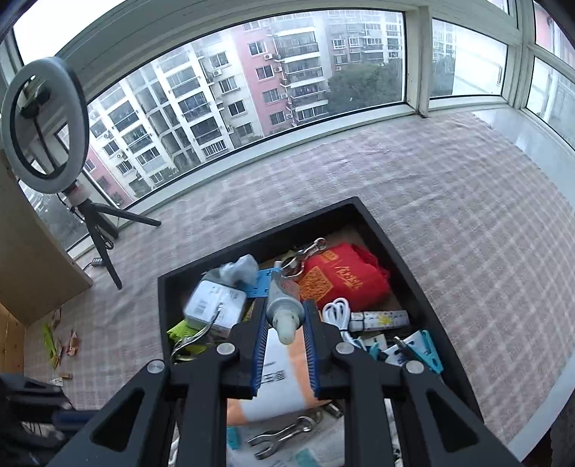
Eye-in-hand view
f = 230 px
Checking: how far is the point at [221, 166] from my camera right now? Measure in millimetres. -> 501
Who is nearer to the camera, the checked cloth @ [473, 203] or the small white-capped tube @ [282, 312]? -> small white-capped tube
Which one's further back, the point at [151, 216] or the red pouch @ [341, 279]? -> point at [151, 216]
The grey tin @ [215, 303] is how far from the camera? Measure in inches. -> 10.5
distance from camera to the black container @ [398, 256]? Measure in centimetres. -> 25.8
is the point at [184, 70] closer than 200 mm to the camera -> No.
